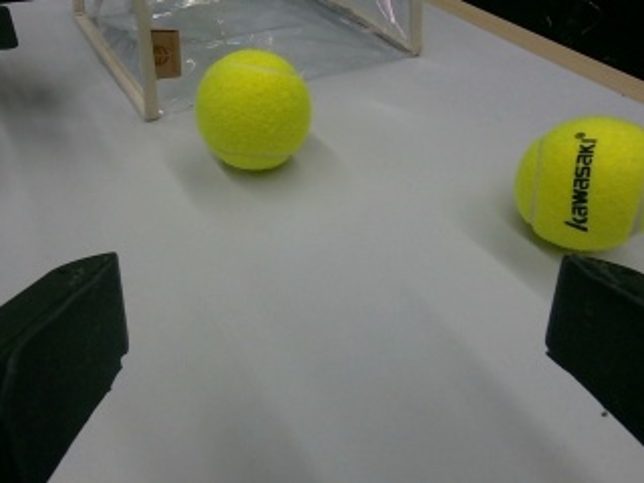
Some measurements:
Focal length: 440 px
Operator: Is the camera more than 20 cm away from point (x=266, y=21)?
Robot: yes
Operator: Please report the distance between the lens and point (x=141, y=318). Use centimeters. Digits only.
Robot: 19.2
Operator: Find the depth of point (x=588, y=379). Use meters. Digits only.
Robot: 0.082
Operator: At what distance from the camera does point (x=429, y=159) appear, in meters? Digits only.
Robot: 0.291
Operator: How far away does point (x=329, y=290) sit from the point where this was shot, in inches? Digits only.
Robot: 8.3
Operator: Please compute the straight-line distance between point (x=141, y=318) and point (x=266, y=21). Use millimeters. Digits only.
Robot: 353
